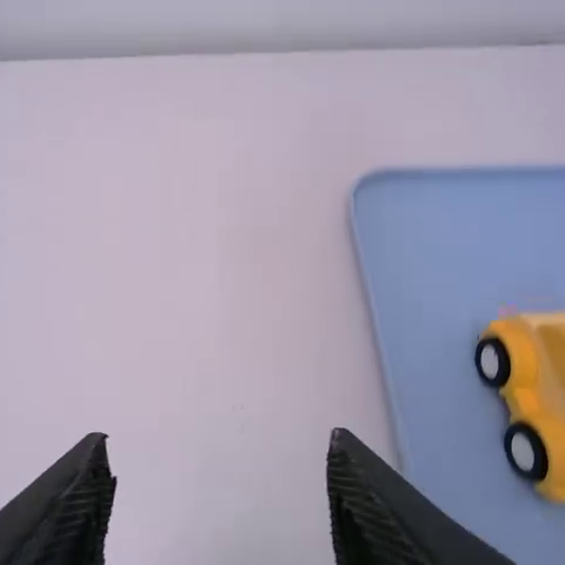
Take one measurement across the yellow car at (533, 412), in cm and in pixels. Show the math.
Actual span ≈ 8.5 cm
Edges: (533, 313), (533, 483)
Span in the image = 483 - 313 = 170 px
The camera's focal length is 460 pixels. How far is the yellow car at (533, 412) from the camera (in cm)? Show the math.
Distance from the camera = focal length · actual span / span in the image = 460 · 8.5 / 170 = 23.0 cm
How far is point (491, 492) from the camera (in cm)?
23.4
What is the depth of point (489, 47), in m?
0.448
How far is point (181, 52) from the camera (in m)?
0.465
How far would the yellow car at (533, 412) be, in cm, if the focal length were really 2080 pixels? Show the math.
Distance from the camera = focal length · actual span / span in the image = 2080 · 8.5 / 170 = 104.0 cm
